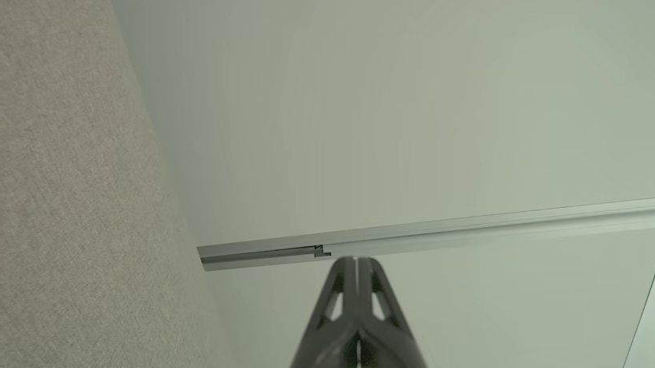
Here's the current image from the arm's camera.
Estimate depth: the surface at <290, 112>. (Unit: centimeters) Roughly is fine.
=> I'd estimate 58 cm.
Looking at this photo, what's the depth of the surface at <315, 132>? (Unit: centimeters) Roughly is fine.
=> Around 59 cm.
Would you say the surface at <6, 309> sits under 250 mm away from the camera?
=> Yes.
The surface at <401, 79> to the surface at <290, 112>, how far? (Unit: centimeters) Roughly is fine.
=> My estimate is 16 cm.
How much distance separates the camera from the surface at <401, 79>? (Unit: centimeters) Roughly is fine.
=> Maybe 55 cm.
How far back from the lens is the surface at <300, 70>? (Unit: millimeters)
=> Roughly 557 mm.
